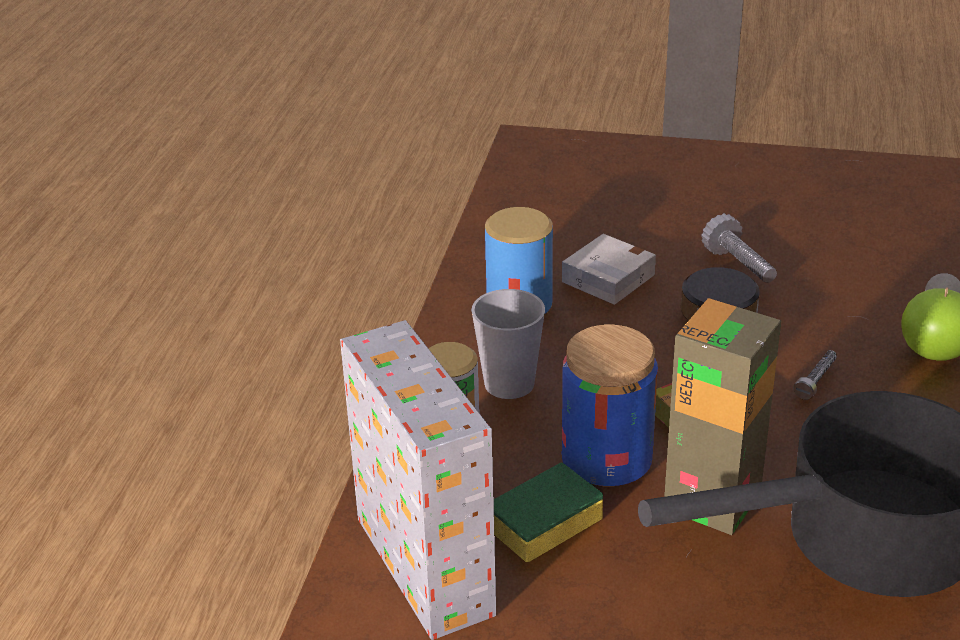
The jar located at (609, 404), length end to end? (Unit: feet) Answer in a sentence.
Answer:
The estimated length of the jar located at (609, 404) is 0.5 ft.
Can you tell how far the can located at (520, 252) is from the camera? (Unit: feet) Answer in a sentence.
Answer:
The distance between the lens and the can located at (520, 252) is 4.9 ft.
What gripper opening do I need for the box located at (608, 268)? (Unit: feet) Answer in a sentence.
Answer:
In reality, the box located at (608, 268) is 0.3 ft wide.
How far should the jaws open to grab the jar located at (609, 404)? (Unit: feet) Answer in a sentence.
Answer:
The width across the jar located at (609, 404) works out to 0.3 ft.
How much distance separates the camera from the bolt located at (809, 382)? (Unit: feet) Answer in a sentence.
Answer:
From the look of it, the bolt located at (809, 382) is 4.7 ft from the camera.
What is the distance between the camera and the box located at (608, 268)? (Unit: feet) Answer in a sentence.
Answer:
The distance between the lens and the box located at (608, 268) is 5.2 ft.
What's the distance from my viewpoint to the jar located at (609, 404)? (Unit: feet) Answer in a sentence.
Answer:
The camera sees the jar located at (609, 404) at a depth of 4.2 ft.
